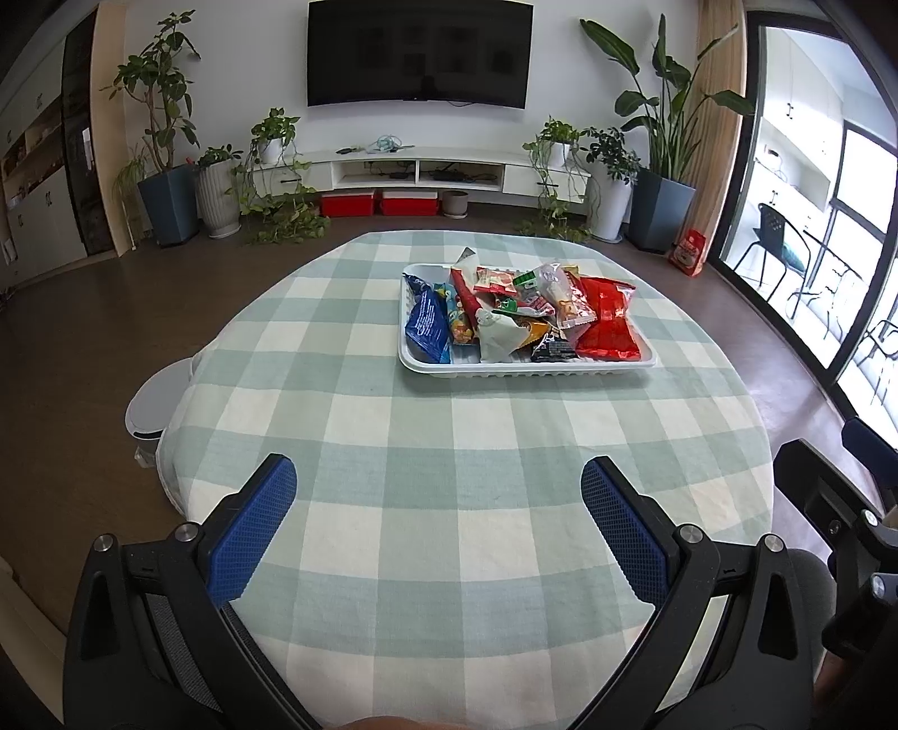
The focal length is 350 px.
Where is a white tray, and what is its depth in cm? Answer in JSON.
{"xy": [527, 367], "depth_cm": 30.9}
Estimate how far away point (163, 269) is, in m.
1.55
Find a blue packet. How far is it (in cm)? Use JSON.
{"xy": [430, 323], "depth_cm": 34.4}
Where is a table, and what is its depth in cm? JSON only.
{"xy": [394, 450], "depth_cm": 27.1}
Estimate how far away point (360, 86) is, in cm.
154.6
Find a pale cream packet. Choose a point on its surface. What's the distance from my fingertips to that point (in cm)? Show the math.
Where the fingertips would meet: at (437, 451), depth ≈ 13.1 cm
Pale cream packet: at (497, 338), depth ≈ 32.2 cm
Ahead = object depth − fingertip depth = 32.2 − 13.1 = 19.1 cm
Right of the fingertips ≈ 5.6 cm
Down from the fingertips ≈ -5.6 cm
Distance = √(ahead² + right² + down²) = √(19.1² + 5.6² + (-5.6)²) = 20.7 cm
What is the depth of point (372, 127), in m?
1.77
